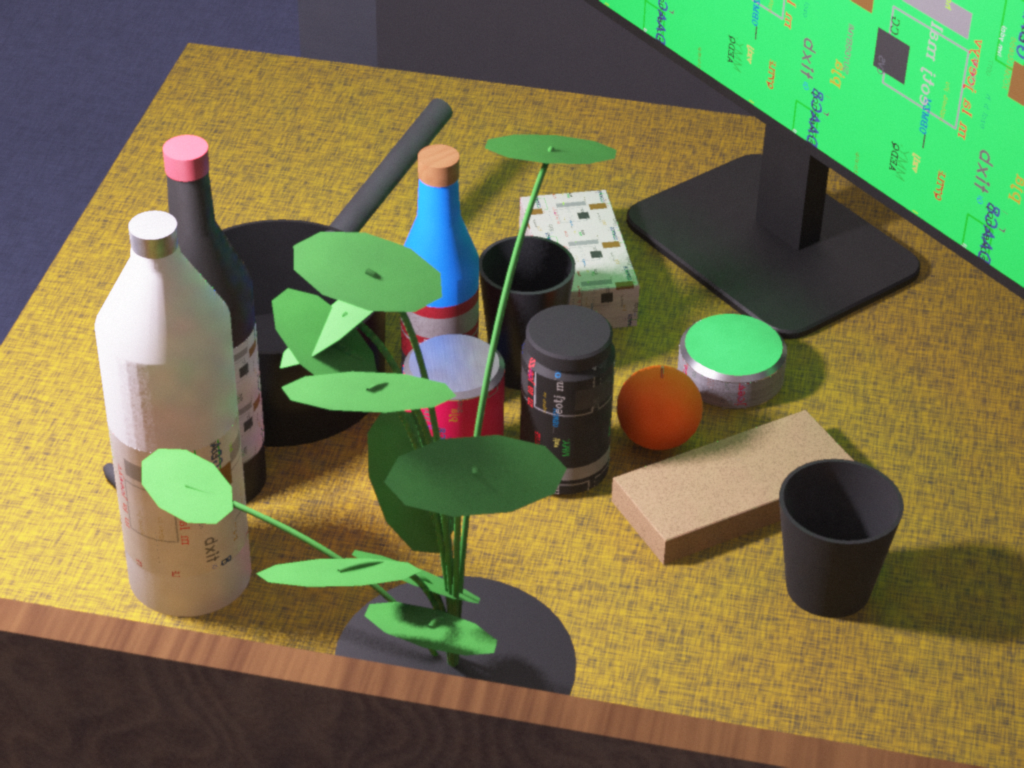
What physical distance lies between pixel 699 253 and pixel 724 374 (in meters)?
0.192

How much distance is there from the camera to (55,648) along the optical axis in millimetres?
1059

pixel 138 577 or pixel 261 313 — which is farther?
pixel 261 313

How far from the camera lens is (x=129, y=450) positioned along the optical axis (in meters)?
1.505

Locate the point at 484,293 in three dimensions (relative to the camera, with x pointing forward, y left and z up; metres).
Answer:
(1.742, 0.021, 0.070)

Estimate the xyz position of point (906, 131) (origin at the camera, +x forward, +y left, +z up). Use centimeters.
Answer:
(173.3, -30.4, 19.4)

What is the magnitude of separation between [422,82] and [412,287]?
93.9 cm

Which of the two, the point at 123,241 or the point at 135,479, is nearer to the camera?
the point at 135,479

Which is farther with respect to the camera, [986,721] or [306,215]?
[306,215]

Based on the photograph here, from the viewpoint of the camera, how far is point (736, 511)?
1651 millimetres

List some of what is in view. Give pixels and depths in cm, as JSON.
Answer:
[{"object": "cup", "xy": [836, 514], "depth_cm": 162.7}, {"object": "box", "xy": [591, 250], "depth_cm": 186.2}]

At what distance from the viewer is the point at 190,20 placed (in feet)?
11.975

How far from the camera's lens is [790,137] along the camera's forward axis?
1.854 meters

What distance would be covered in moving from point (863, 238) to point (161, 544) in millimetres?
707

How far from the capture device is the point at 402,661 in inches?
54.52

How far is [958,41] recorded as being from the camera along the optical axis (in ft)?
5.405

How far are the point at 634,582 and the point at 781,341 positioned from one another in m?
0.269

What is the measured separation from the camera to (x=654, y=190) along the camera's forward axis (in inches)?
78.88
